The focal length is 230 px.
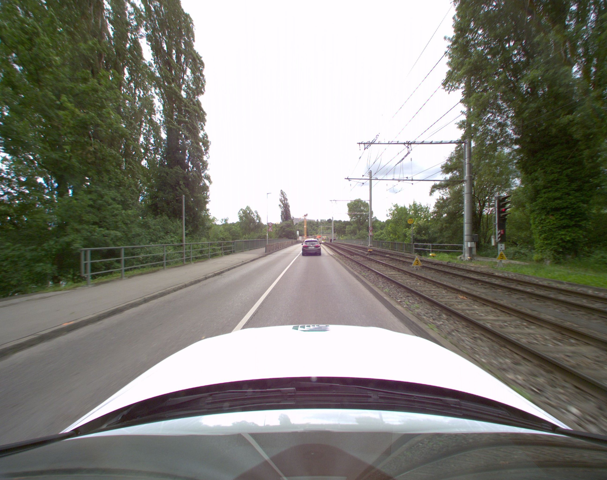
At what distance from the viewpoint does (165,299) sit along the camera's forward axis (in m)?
6.28

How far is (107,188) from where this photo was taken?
37.3 ft

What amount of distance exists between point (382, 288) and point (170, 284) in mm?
6979

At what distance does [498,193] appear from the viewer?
1963 cm

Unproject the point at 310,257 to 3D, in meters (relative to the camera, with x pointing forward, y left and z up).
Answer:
(18.75, -0.26, -1.50)

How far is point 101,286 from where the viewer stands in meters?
7.21

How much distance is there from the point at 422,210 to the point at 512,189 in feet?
29.2

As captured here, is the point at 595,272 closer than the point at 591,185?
Yes

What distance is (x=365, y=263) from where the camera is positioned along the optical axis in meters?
14.6

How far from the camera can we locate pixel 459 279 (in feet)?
29.3

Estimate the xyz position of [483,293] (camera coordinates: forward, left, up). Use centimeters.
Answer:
(670, -519, -158)

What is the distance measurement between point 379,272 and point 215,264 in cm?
893

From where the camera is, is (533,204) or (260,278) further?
(533,204)

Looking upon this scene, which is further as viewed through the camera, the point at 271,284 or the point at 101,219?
the point at 101,219

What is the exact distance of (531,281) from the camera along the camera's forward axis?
330 inches

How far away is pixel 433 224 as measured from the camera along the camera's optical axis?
24585 mm

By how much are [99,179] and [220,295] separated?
10.1 metres

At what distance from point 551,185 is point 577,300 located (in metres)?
8.36

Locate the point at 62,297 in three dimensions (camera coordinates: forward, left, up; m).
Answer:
(5.94, 6.41, -1.52)

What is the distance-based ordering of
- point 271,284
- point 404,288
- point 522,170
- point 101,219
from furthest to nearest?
point 522,170, point 101,219, point 271,284, point 404,288

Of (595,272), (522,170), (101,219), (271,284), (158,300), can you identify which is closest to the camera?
(158,300)

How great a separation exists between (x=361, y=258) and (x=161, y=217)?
1603 centimetres

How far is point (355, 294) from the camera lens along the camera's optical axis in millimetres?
6330
